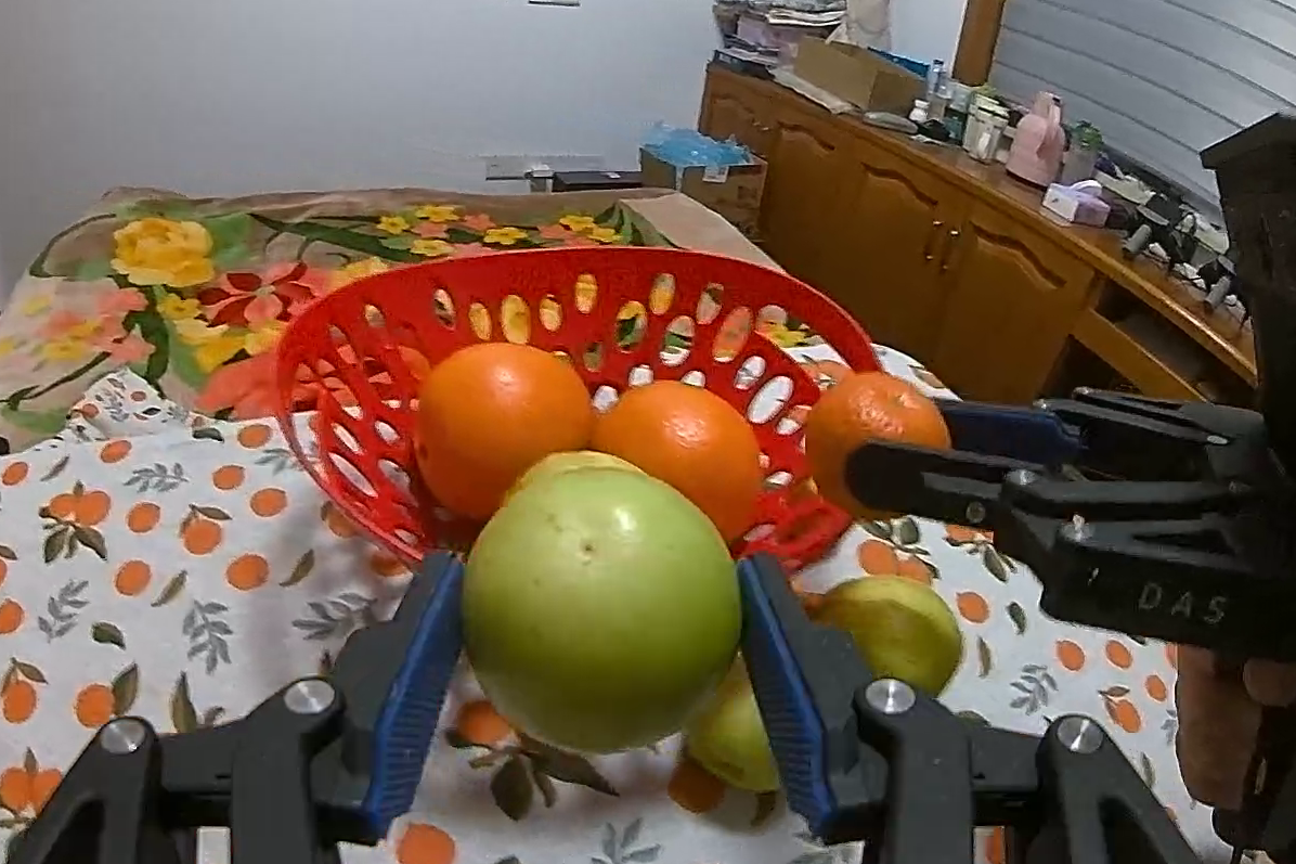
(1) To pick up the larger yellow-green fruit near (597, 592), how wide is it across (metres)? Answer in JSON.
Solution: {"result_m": 0.046}
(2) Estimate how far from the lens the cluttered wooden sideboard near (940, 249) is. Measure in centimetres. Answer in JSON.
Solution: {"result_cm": 140.1}
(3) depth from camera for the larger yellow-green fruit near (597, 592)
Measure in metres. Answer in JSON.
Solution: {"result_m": 0.094}
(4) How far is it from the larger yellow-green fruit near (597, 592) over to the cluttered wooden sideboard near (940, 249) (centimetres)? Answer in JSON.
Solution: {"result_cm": 156.8}
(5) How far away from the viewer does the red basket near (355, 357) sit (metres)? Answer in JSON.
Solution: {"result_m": 0.286}
